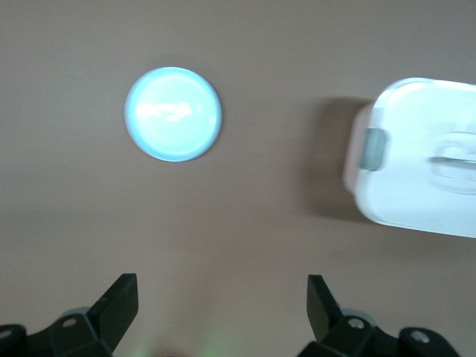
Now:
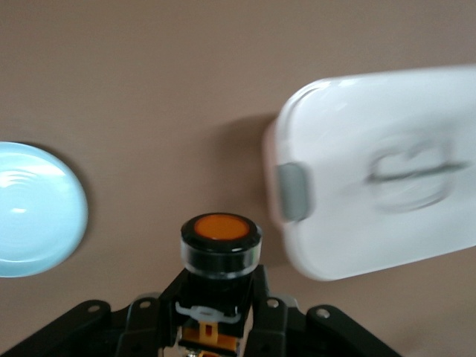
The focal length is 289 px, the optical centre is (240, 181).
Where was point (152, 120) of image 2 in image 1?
[279, 80]
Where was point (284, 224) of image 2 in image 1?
[359, 171]
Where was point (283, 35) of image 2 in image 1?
[397, 41]
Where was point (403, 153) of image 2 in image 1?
[466, 148]
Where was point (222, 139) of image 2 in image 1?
[324, 108]
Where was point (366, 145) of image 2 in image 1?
[438, 133]
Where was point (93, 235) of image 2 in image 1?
[214, 149]
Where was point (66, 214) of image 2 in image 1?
[203, 128]
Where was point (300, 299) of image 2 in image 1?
[342, 250]
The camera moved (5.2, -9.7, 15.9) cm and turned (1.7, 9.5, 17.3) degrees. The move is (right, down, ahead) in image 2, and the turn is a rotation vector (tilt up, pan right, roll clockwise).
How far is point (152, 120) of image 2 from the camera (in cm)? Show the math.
In image 1: (279, 80)
Lens distortion: small
Without the rotation = (279, 80) rotated by (-1.7, -9.5, -17.3) degrees = (201, 90)
Disparity in x = 201 - 152 = 49 px
Pixels from centre = 201 - 240 = -39 px
Depth = (focal length · move right - pixels from centre · move ahead) / disparity = (289 · 5.2 - (-39) · 15.9) / 49 = (1502.8 - (-620.1)) / 49 = 2122.9 / 49 = 43.3 cm
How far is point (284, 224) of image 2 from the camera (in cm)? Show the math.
In image 1: (359, 171)
Lens distortion: small
Without the rotation = (359, 171) rotated by (-1.7, -9.5, -17.3) degrees = (300, 154)
Disparity in y = 154 - 224 = -70 px
Pixels from centre = 154 - 181 = -27 px
Depth = (focal length · move down - pixels from centre · move ahead) / disparity = (289 · (-9.7) - (-27) · 15.9) / (-70) = (-2803.3 - (-429.3)) / (-70) = -2374 / (-70) = 33.9 cm
